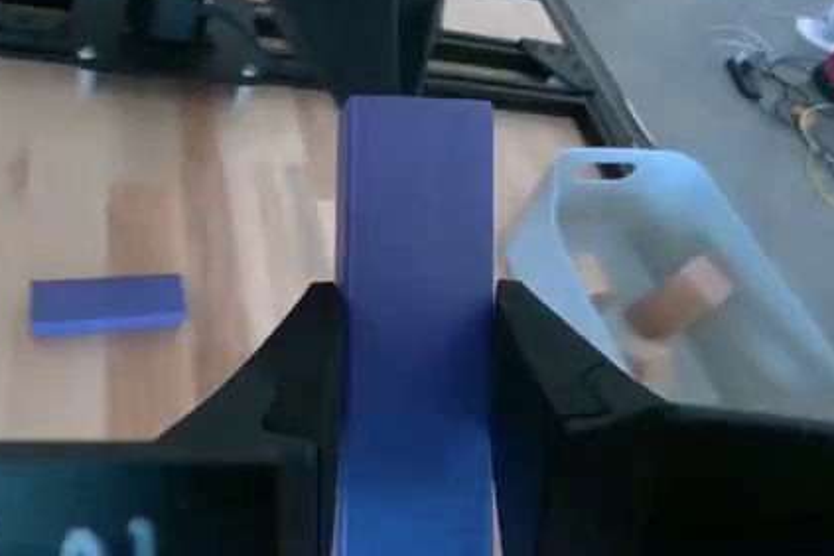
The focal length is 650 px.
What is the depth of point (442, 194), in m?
0.098
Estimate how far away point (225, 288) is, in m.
0.366
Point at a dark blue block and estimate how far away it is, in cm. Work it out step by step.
Position in the image: (87, 306)
Endpoints: (31, 309), (183, 301)
Span in the image = √((183 − 31)² + (309 − 301)²) = 152 px
Physical span ≈ 7.3 cm
Distance = focal length × physical span ÷ span in the image = 650 × 7.3 ÷ 152 = 31.2 cm
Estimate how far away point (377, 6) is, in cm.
14.2
